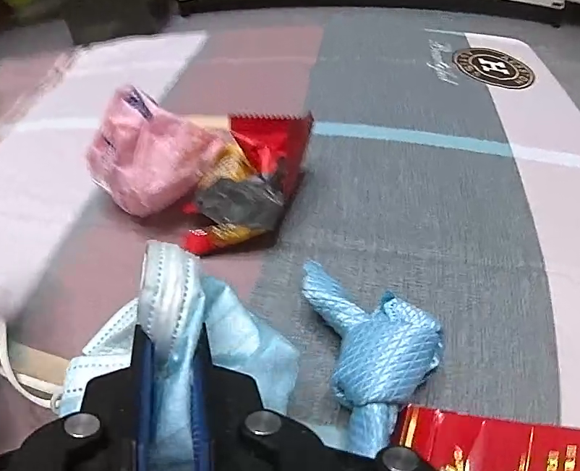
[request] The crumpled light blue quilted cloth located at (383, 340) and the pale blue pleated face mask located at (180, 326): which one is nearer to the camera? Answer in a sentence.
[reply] Of the crumpled light blue quilted cloth located at (383, 340) and the pale blue pleated face mask located at (180, 326), the one in front from the camera's view is the pale blue pleated face mask.
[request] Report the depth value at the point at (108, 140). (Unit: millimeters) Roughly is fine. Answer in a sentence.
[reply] The point at (108, 140) has a depth from the camera of 227 millimetres.
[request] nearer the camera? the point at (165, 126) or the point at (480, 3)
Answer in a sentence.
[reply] From the camera's viewpoint, the closer of the point at (165, 126) and the point at (480, 3) is the point at (165, 126).
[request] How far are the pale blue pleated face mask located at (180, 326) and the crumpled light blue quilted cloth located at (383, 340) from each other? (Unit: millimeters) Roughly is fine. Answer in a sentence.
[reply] From the pale blue pleated face mask located at (180, 326) to the crumpled light blue quilted cloth located at (383, 340) it is 75 millimetres.
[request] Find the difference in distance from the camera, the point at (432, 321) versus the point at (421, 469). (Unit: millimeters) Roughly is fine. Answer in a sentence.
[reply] Relative to the point at (421, 469), the point at (432, 321) is further back by 90 millimetres.
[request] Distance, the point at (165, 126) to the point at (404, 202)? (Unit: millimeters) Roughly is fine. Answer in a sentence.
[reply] The point at (165, 126) and the point at (404, 202) are 141 millimetres apart.
